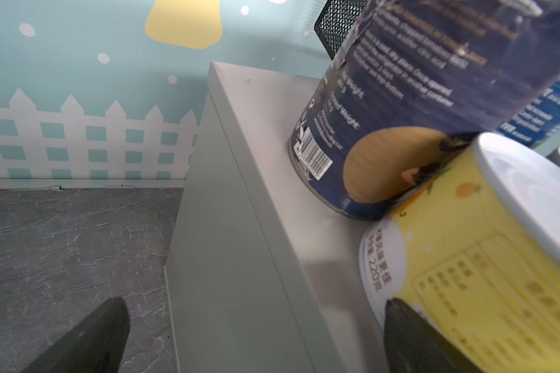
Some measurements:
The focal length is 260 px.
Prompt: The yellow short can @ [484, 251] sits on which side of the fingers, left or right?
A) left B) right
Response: B

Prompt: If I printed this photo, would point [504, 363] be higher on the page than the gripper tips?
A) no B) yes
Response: A

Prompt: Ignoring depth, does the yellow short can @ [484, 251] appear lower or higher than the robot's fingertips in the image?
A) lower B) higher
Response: B

